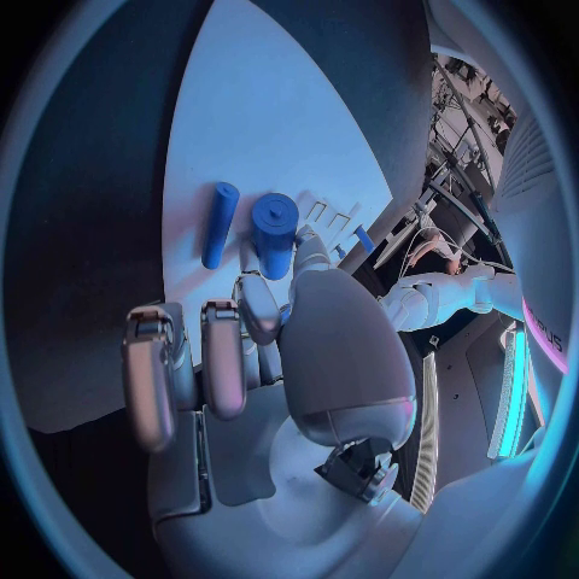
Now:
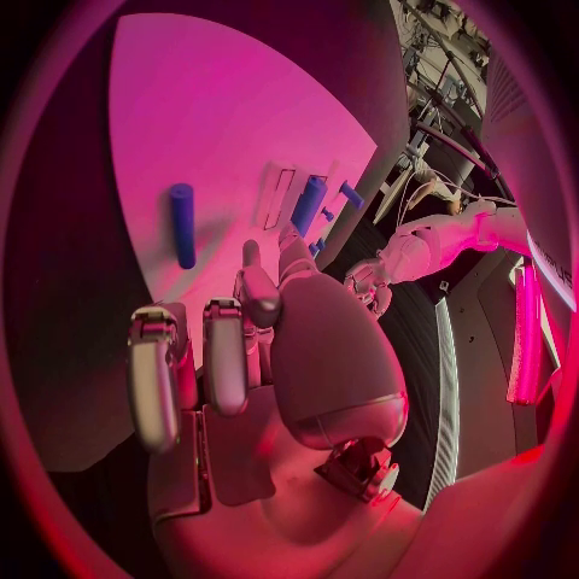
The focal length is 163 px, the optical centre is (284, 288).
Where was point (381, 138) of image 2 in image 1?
[397, 191]
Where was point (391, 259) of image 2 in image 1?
[391, 309]
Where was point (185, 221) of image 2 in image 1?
[225, 221]
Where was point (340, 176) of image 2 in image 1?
[358, 219]
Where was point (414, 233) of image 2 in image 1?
[415, 287]
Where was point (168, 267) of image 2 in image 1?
[190, 261]
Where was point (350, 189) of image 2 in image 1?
[363, 232]
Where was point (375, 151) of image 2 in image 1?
[390, 202]
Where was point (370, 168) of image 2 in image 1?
[383, 216]
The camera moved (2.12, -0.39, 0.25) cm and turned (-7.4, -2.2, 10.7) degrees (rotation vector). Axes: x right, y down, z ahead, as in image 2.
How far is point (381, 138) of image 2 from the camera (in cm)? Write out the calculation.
Match in image 1: (397, 191)
Lens distortion: too large to triangulate
Depth by eye ≈ 24.4 cm
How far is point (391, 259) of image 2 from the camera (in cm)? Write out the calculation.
Match in image 1: (391, 309)
Lens distortion: too large to triangulate
Depth by eye ≈ 31.8 cm
